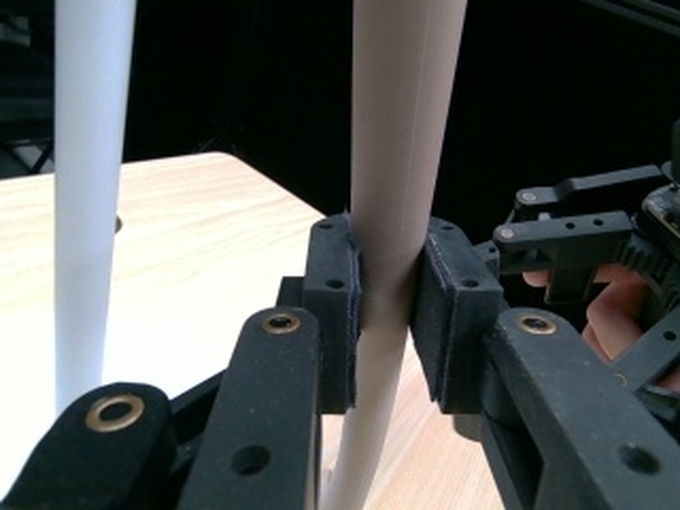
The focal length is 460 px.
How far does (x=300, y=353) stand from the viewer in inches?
2.63

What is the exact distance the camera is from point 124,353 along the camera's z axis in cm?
29.9

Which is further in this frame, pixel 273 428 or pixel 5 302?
pixel 5 302

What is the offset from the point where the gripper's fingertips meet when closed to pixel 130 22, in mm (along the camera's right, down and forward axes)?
(-72, -68, 20)

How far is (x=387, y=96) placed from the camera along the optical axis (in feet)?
0.25

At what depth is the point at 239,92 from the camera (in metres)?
1.40

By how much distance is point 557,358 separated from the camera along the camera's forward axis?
64mm

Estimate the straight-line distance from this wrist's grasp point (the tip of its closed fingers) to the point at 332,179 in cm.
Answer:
137.0

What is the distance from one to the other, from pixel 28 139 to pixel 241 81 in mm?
603

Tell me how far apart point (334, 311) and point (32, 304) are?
1.034 ft

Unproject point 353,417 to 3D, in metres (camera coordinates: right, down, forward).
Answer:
(0.004, 0.046, 0.129)

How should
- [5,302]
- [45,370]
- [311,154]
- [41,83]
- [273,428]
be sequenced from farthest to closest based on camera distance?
[311,154] > [41,83] > [5,302] > [45,370] > [273,428]

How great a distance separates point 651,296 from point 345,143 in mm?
1261

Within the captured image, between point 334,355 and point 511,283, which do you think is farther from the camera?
point 511,283

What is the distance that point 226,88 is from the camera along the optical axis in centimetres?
139.8

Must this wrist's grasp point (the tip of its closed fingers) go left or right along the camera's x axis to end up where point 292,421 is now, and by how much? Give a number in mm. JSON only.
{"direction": "left", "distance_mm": 18}

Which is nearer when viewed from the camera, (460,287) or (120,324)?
(460,287)

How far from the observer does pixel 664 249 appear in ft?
0.54

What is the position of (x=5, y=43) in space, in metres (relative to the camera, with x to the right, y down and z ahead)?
(-0.827, -0.524, 1.152)

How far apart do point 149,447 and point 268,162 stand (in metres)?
1.57

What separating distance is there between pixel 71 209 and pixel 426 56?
0.427 feet

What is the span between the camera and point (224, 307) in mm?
381

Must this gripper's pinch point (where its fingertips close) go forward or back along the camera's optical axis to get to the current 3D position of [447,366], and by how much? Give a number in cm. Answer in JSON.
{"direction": "back", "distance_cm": 2.7}

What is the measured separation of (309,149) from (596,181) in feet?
4.38

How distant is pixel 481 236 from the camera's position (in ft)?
4.04

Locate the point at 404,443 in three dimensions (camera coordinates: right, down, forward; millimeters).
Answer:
(47, 135, 329)

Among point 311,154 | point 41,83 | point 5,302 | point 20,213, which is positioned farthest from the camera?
point 311,154
